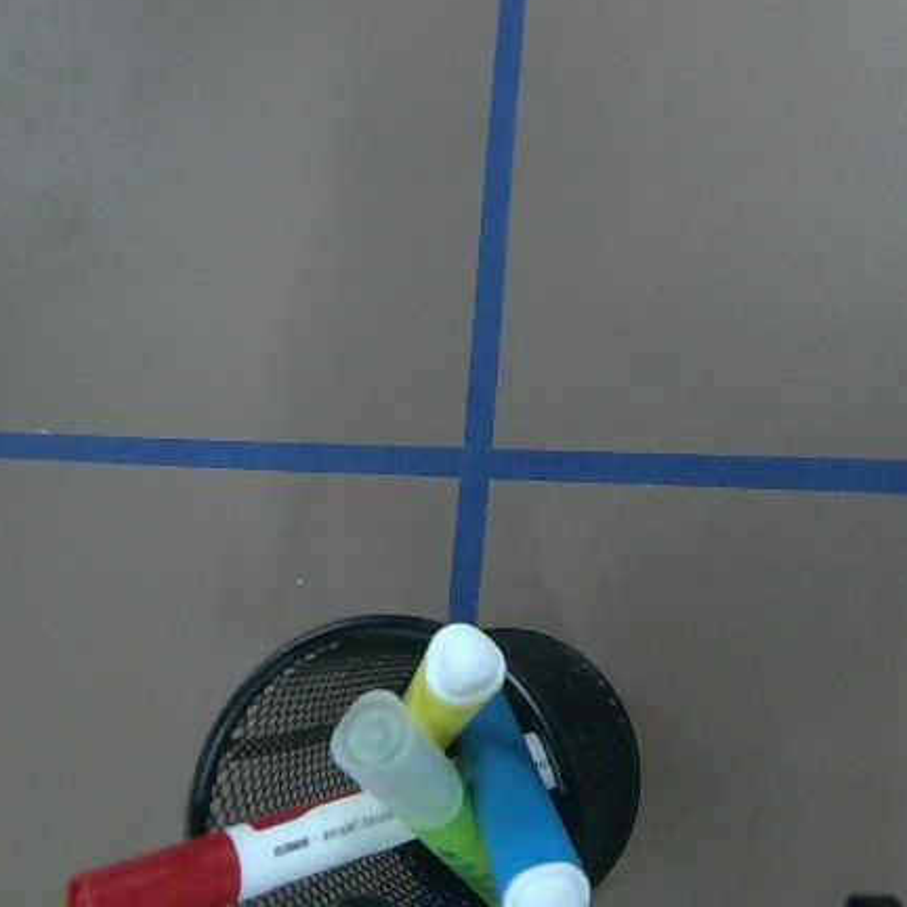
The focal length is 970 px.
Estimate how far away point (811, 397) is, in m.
0.292
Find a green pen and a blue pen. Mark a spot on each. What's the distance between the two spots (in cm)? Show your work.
Green pen: at (383, 748), depth ≈ 17.9 cm
Blue pen: at (536, 863), depth ≈ 17.7 cm
Offset in the image plane ≈ 3.5 cm
Depth offset = 17.9 − 17.7 = 0.2 cm
Distance = √(offset in the image plane² + depth offset²) = √(3.5² + 0.2²) = 3.5 cm
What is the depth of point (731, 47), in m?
0.323
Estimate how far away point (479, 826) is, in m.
0.199
